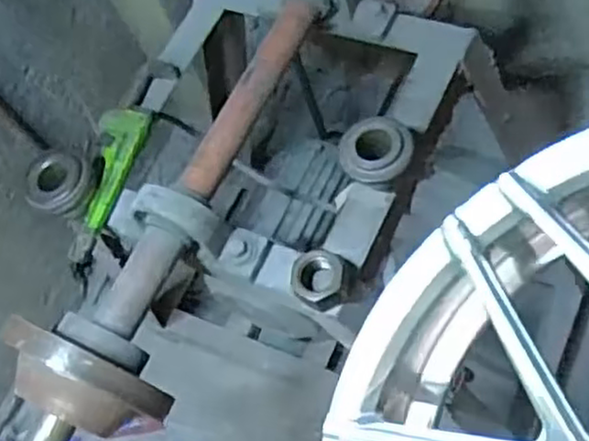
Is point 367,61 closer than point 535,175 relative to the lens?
No

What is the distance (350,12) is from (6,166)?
61.1 centimetres

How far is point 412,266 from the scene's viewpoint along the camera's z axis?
44.5 cm

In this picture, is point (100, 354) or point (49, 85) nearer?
point (100, 354)

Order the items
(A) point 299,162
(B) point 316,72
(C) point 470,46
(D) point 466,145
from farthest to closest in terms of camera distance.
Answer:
(B) point 316,72 → (D) point 466,145 → (A) point 299,162 → (C) point 470,46

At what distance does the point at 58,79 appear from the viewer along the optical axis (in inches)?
45.95

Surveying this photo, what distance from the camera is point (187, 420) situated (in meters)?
1.249

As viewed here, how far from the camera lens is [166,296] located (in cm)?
129.3

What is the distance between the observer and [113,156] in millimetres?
811

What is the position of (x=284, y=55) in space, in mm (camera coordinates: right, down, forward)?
(-11, -177, 771)

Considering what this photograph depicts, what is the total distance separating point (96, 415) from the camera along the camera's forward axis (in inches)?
24.19

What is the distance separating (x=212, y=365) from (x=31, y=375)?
65.3cm

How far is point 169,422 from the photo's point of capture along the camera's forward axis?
1.253m

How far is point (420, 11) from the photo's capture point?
0.831m

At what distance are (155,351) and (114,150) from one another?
1.824 feet

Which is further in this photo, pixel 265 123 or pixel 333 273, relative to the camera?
pixel 265 123

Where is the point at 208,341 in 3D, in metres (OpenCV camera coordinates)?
(-0.152, 0.214, 1.276)

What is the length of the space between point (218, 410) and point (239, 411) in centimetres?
4.2

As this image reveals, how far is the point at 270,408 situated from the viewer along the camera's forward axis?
1191 mm

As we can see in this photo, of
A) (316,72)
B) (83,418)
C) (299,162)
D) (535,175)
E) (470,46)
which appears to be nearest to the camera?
(535,175)

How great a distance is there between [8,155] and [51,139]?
0.272ft

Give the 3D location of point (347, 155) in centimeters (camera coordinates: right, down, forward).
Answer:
(5.2, -6.4, 70.8)

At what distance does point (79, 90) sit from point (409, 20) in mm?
644
